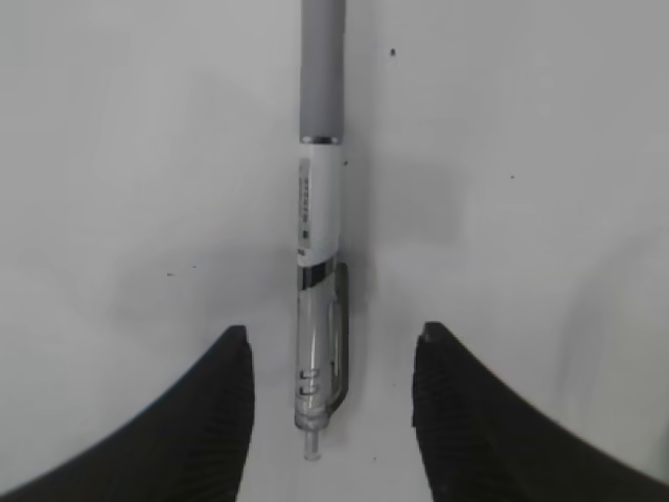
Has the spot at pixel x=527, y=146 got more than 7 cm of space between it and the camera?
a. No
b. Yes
b.
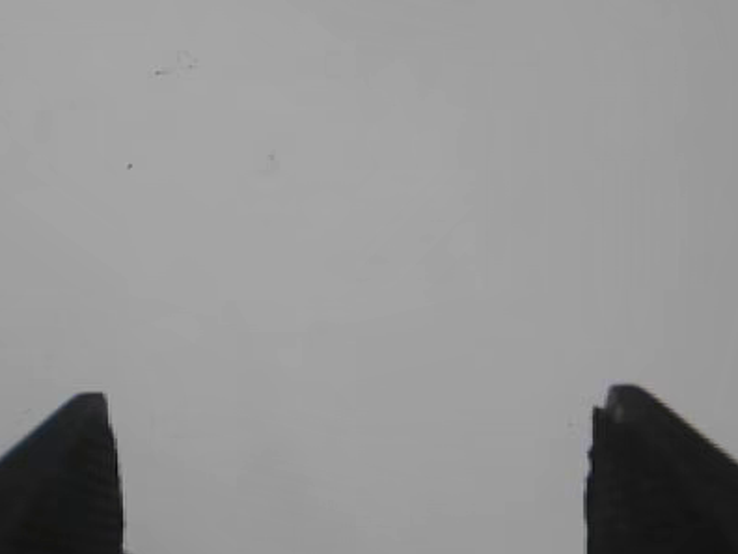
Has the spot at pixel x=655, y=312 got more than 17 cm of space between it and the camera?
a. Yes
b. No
a.
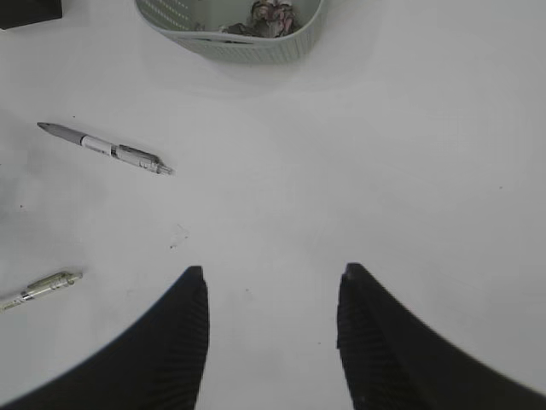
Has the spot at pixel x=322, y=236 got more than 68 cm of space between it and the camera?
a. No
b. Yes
a.
